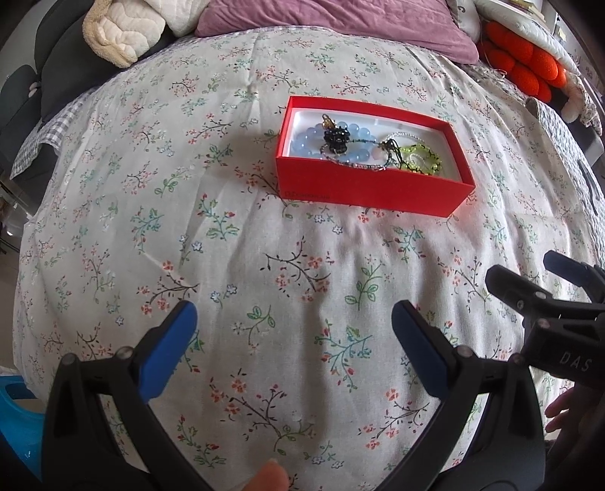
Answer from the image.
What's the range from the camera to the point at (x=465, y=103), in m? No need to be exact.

approx. 0.29 m

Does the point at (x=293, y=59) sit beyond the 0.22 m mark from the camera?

yes

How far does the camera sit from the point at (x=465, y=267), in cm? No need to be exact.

approx. 17 cm

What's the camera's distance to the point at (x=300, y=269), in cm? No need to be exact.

approx. 18 cm

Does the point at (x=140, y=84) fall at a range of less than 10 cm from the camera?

no

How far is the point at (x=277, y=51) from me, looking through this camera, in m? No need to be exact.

approx. 0.30 m

